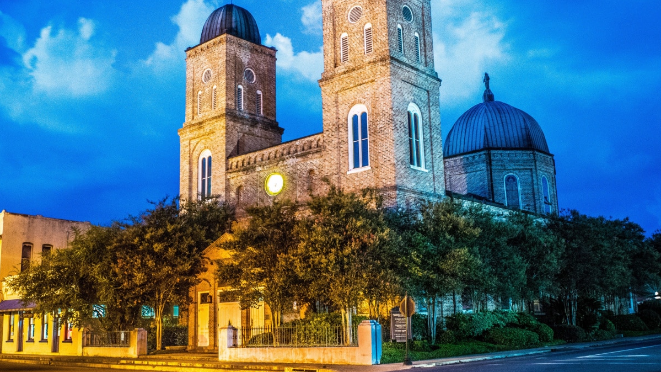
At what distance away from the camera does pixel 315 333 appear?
24.2m

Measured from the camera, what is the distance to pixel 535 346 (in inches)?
1200

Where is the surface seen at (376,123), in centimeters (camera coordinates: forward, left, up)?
(3547, -246, 333)

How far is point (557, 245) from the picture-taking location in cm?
3442

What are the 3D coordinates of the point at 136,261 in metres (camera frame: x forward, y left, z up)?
(30.30, 8.79, -3.44)

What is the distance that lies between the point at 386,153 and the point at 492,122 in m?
23.2

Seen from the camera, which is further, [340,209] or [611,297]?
[611,297]

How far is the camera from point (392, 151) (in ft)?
113

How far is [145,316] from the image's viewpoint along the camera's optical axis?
3860 centimetres

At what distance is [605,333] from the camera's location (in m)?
37.6

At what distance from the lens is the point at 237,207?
4297 centimetres

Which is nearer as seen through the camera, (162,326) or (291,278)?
(291,278)

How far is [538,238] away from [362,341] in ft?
48.9

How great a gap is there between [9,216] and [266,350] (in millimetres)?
28193

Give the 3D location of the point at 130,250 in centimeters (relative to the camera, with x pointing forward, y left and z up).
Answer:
(3107, 929, -301)

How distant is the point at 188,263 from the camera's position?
31.1m

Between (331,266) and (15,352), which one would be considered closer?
(331,266)

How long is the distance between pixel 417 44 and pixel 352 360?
72.5 ft

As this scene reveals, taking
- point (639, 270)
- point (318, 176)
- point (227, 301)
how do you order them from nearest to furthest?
point (227, 301)
point (318, 176)
point (639, 270)

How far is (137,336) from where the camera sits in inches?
1172

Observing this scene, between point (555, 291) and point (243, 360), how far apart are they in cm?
2058

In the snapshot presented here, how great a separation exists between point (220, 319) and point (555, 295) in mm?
19623

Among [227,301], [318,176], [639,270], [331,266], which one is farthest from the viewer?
[639,270]
